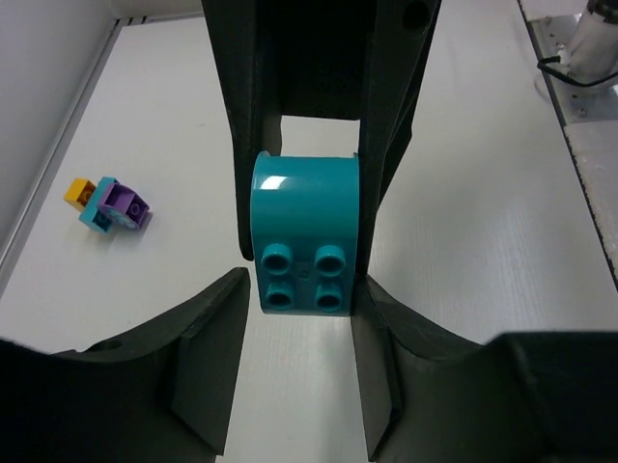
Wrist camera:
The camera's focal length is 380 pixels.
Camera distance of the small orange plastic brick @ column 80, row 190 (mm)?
Approximately 445 mm
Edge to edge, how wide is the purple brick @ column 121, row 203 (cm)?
Approximately 5.5 cm
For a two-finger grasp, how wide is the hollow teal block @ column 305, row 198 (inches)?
Approximately 1.2 in
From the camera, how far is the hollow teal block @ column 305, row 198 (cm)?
Approximately 11.1 cm
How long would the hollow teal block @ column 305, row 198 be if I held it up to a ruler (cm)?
Approximately 5.4 cm
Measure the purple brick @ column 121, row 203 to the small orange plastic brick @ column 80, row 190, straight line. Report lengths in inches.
Approximately 2.0 in
